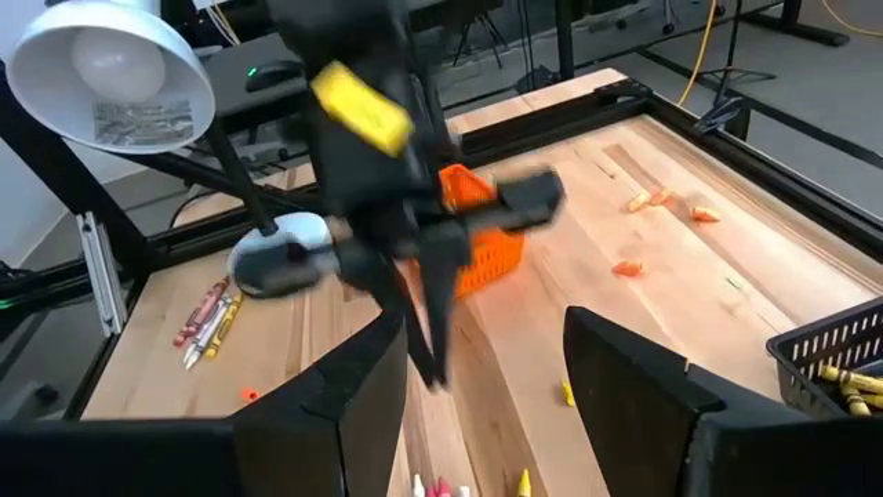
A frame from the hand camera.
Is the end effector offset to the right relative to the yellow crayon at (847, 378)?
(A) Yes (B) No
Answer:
B
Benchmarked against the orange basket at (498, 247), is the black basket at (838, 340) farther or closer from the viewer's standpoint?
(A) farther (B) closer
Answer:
B
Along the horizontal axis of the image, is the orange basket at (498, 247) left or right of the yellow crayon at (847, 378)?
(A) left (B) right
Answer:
A
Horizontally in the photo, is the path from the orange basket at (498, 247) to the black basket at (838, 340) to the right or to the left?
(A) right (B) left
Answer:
A
